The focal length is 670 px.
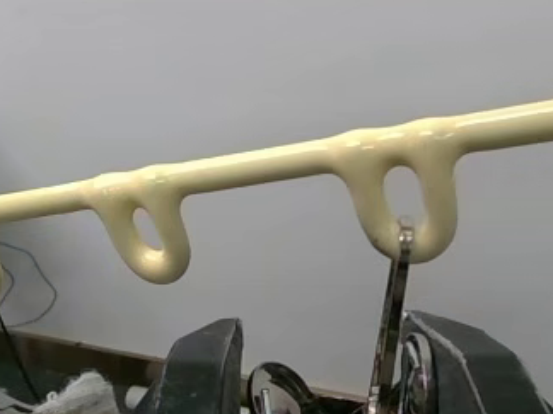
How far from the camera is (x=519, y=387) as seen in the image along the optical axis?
7.4 centimetres

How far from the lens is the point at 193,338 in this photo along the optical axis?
0.09 metres

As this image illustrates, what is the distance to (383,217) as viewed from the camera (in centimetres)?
10.2

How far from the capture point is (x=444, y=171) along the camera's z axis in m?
0.10

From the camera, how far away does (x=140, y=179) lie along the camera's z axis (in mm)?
111

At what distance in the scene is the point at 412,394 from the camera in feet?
0.32

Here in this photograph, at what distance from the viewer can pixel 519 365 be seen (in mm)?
78
